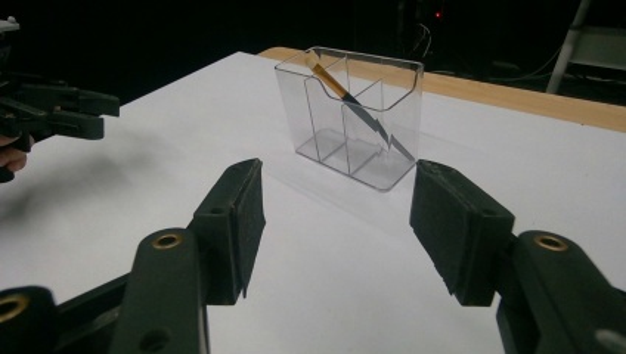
Question: In this picture, how far from the camera is the organizer at (349, 117)? (Unit: centimetres) Answer in JSON.
Answer: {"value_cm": 27.1}

Question: In this picture, how far from the camera is point (276, 162)? (Unit: centimetres) Answer in JSON.
Answer: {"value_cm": 36.1}

Question: In this picture, how far from the camera is point (349, 46)? (Unit: centimetres) Answer in JSON.
Answer: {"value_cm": 155.5}

Question: In this picture, how far from the camera is point (16, 230)? (Unit: centimetres) Answer in JSON.
Answer: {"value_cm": 33.9}

Question: In this picture, how far from the camera is point (353, 273)? (Unit: centimetres) Answer in JSON.
Answer: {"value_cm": 24.0}

